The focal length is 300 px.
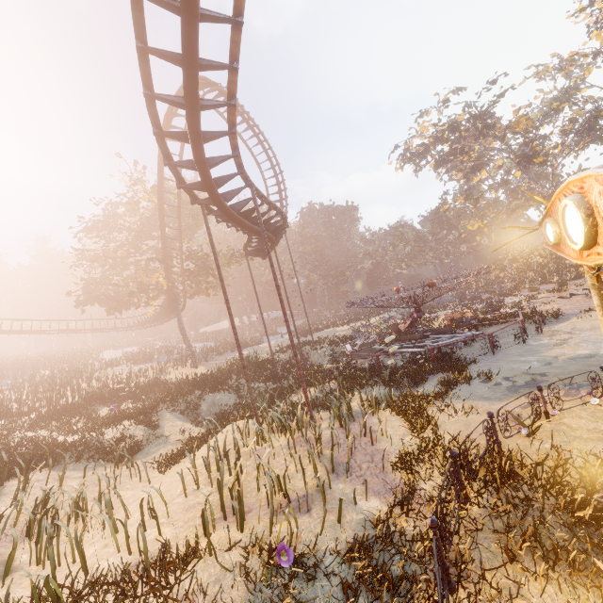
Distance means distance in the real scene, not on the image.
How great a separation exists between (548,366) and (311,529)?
1155 cm

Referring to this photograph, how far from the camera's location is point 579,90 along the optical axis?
1387 inches

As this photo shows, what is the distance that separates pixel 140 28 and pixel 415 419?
12.8 m

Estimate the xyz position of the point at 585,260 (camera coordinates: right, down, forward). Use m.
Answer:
(2.16, -0.31, 2.29)

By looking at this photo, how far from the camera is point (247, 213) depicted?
12453 mm

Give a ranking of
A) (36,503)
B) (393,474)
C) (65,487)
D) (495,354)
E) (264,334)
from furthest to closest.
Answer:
(264,334), (495,354), (65,487), (36,503), (393,474)

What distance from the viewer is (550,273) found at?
36062 mm

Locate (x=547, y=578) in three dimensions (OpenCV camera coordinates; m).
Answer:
(3.76, 4.24, 4.61)

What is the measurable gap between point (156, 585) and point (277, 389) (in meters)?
14.0

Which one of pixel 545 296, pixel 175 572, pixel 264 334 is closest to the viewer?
pixel 175 572

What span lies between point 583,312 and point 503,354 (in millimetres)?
7692

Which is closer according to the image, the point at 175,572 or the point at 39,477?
the point at 175,572

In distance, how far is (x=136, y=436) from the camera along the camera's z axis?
46.5 ft

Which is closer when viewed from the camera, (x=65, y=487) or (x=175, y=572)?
(x=175, y=572)

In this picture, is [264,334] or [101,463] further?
[264,334]

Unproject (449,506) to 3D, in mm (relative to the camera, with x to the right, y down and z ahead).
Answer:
(3045, 4206, 6188)

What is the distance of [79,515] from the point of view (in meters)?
8.73

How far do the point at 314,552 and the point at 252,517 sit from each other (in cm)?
169

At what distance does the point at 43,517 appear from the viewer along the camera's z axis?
24.7 ft

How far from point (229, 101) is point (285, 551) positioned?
34.1 feet

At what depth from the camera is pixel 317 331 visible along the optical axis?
40875mm

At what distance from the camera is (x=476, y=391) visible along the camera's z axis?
11.4 metres

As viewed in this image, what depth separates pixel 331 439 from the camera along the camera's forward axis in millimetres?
9852
